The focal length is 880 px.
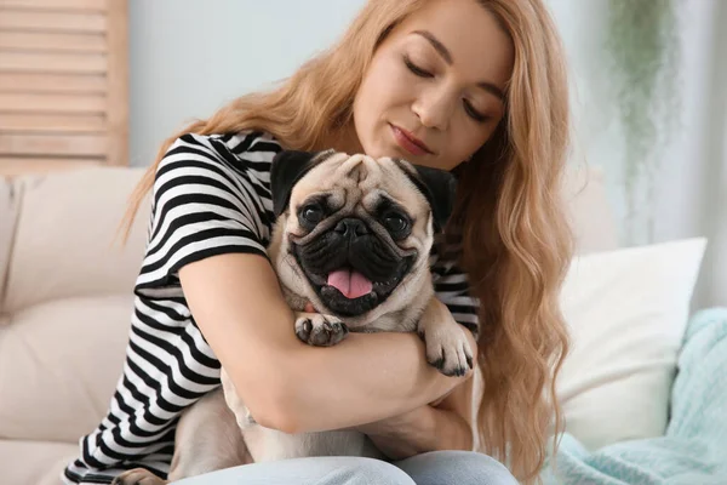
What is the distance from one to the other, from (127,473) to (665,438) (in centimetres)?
119

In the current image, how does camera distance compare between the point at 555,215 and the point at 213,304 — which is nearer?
the point at 213,304

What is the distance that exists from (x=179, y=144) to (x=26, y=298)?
0.96 meters

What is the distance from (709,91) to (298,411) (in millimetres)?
2728

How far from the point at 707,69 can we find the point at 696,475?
6.61ft

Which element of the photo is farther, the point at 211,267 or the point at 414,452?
the point at 414,452

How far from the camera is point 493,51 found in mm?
1360

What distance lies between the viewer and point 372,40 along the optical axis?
143 centimetres

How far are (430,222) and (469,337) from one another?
22 cm

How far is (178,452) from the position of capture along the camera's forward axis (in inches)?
51.6

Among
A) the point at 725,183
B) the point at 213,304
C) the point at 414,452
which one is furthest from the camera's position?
the point at 725,183

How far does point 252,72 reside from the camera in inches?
113

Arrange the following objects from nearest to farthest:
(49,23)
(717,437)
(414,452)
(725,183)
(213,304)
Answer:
(213,304) < (414,452) < (717,437) < (49,23) < (725,183)

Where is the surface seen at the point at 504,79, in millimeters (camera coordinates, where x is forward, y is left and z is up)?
(1396, -224, 258)

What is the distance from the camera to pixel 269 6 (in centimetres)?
286

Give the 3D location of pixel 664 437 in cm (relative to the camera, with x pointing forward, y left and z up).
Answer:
(195, -67, -43)

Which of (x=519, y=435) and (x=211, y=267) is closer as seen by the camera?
(x=211, y=267)

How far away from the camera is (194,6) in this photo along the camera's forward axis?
2805 millimetres

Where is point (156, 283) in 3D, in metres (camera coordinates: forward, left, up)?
(1.26, 0.30, -0.06)

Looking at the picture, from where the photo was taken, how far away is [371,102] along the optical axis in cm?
139

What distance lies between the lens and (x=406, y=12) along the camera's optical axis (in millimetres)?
1404

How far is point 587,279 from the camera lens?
2.20 metres

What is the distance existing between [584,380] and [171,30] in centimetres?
167
